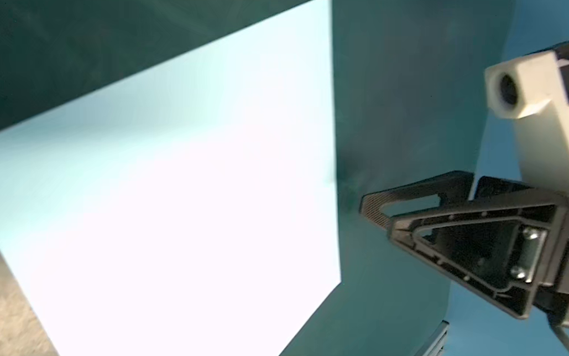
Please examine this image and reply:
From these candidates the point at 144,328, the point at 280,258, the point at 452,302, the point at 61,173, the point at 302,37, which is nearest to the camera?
the point at 61,173

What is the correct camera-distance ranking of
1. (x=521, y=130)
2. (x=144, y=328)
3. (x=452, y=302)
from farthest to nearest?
(x=452, y=302) > (x=521, y=130) > (x=144, y=328)

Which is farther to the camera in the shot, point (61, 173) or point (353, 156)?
point (353, 156)

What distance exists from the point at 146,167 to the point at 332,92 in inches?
5.20

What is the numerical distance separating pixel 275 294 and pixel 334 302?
0.089 m

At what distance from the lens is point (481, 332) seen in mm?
644

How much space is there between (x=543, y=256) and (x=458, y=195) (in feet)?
0.249

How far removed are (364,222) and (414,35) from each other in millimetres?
139

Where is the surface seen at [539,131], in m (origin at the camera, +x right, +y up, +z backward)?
(0.144, 0.026, -0.257)

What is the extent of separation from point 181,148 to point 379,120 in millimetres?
186

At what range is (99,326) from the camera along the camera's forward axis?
132 mm

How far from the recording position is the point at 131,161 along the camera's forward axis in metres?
0.128

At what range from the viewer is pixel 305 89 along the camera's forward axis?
20.7 cm

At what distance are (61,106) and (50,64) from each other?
12 millimetres

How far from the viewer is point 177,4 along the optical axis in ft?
0.426

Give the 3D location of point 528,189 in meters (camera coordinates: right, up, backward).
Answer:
(0.129, -0.005, -0.239)

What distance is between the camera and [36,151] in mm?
99

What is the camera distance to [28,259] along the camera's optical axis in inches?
4.09

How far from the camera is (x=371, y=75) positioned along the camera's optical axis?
266 mm

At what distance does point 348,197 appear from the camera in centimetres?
28.1

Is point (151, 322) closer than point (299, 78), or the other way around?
point (151, 322)

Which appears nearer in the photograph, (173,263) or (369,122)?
(173,263)

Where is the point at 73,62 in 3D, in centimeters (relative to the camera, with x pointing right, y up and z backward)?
(-6.5, 3.3, -10.3)
